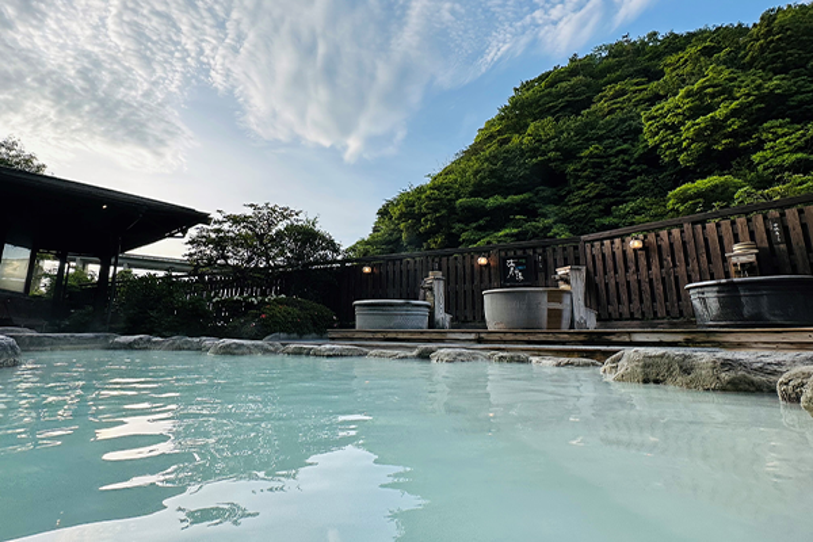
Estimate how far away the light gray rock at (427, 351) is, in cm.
432.0
